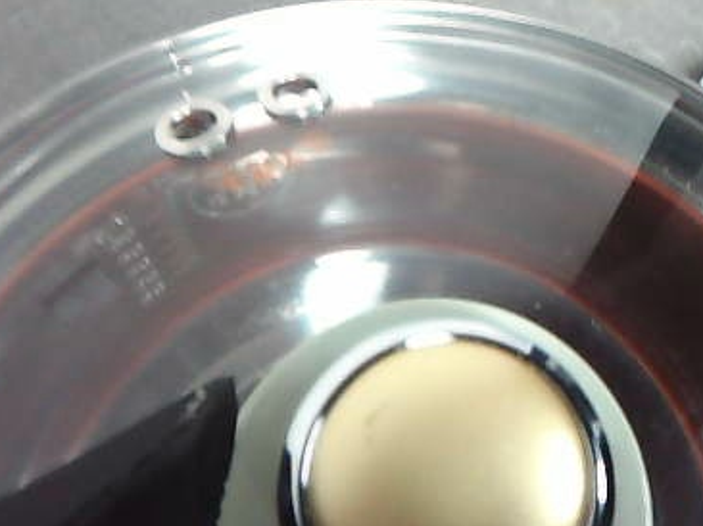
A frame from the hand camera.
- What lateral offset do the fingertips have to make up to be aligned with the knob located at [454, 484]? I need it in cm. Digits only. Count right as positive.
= -0.4
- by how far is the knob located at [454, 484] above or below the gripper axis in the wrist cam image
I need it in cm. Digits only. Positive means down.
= 0.2
